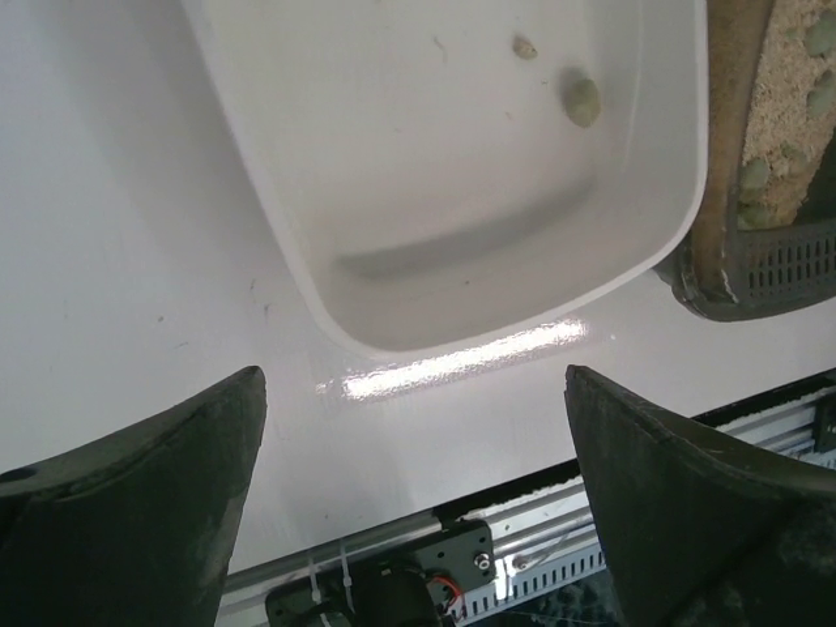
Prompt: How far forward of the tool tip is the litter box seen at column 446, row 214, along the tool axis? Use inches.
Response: About 8.1 in along the axis.

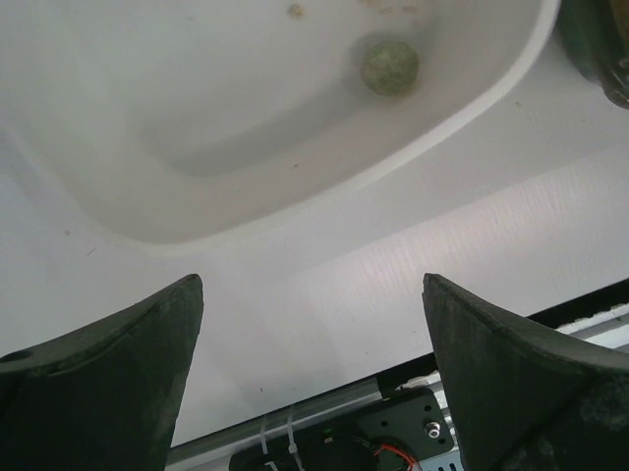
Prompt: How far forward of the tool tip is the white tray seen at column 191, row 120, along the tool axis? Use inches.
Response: About 5.9 in along the axis.

